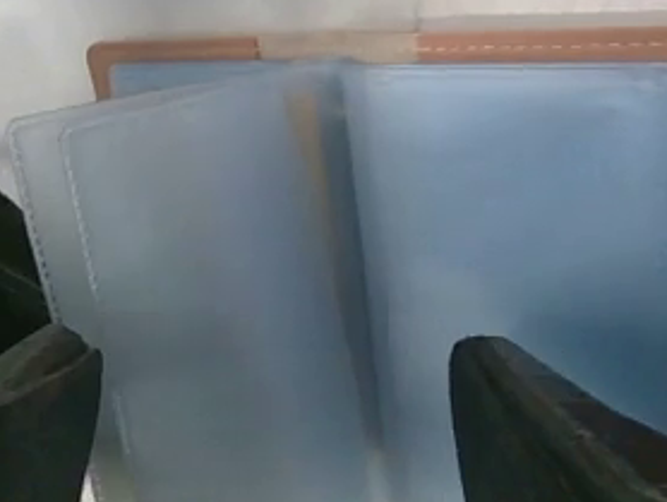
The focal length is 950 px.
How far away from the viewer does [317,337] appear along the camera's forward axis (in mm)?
177

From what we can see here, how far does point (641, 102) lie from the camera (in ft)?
0.46

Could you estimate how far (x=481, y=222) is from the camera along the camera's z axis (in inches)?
6.38

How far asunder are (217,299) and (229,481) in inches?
1.31

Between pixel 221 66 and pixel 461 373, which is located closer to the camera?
pixel 461 373

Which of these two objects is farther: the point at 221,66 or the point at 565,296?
the point at 221,66

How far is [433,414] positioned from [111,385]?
2.43 inches

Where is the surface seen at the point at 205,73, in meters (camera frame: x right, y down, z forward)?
(-0.028, -0.038, 0.200)

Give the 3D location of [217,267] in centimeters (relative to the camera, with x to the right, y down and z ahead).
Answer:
(-2.0, 0.3, 16.0)

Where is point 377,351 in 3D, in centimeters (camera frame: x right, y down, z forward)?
(0.9, 2.0, 18.9)

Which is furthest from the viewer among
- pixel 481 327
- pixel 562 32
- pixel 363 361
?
pixel 363 361

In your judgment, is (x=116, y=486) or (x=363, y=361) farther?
(x=363, y=361)

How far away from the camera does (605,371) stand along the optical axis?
15.5cm

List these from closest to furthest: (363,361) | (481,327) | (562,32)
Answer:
(562,32), (481,327), (363,361)

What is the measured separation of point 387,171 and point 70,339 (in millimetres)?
67

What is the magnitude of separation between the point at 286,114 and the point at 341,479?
0.07 m

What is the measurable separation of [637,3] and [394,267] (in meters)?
0.07

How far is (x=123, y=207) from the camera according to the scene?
0.15m

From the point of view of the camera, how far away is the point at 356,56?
0.18 meters

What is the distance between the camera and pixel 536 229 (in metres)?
0.15

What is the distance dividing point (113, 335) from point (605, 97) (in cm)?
8.7

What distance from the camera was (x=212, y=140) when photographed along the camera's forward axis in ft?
0.52

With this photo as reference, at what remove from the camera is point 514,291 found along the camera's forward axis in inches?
6.35
